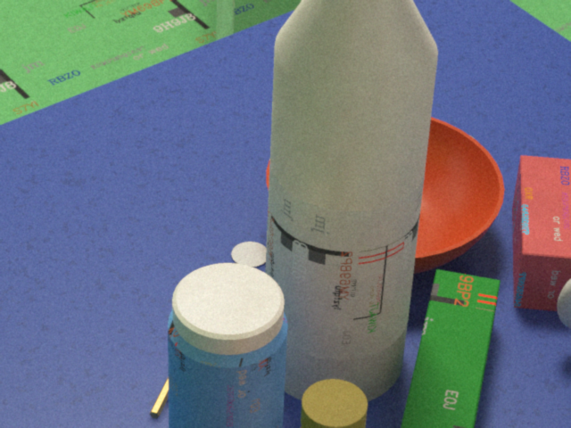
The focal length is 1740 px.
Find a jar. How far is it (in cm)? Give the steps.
Position in the image: (227, 349)
Edges: (168, 345), (285, 345)
Apparent size = 285 - 168 = 117 px
Real size ≈ 6.3 cm
Depth = focal length · real size / apparent size = 1740 · 6.3 / 117 = 93.7 cm
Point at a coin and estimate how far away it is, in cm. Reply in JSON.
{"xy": [249, 254], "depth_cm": 115.1}
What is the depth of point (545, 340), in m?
1.103
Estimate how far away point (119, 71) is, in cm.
289.2
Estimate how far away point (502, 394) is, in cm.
106.5
